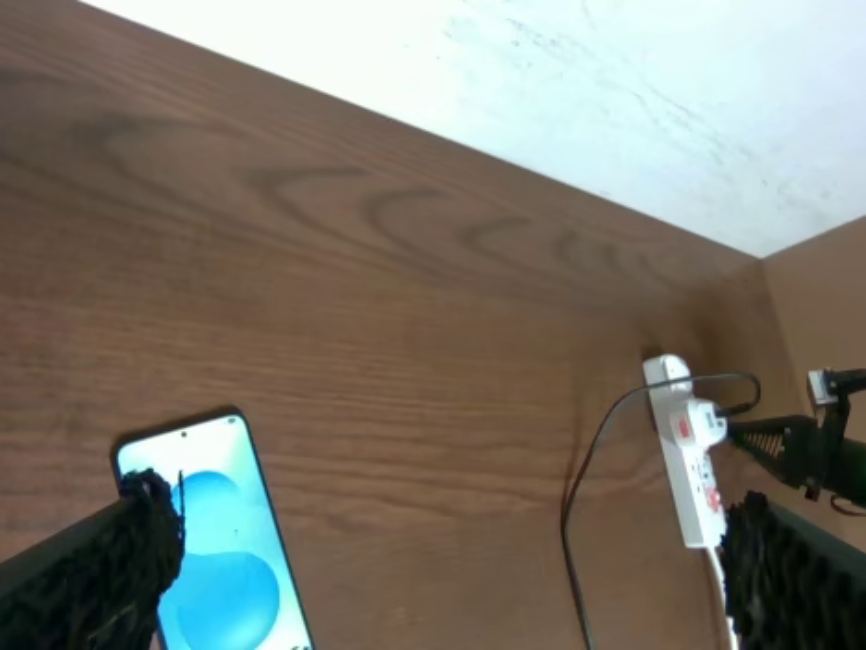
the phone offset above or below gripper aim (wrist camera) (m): down by 0.215
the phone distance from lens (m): 0.328
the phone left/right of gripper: left
